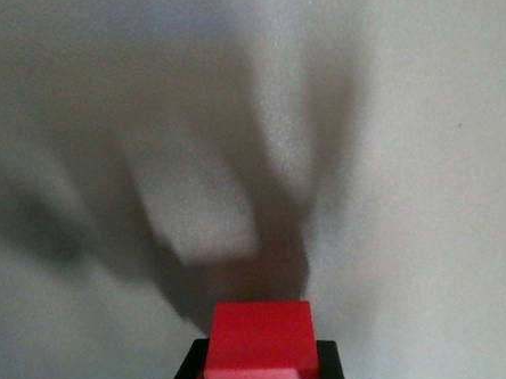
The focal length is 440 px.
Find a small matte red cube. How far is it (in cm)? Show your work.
Position in the image: (262, 365)
Edge pixels: (204, 376), (318, 371)
Span in pixels = √((318 − 204)² + (376 − 371)²) = 114 px
Actual span ≈ 3.5 cm
Distance = focal length × actual span ÷ span in pixels = 440 × 3.5 ÷ 114 = 13.5 cm
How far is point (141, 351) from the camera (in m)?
0.18
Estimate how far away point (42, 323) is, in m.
0.16
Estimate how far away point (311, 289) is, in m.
0.17
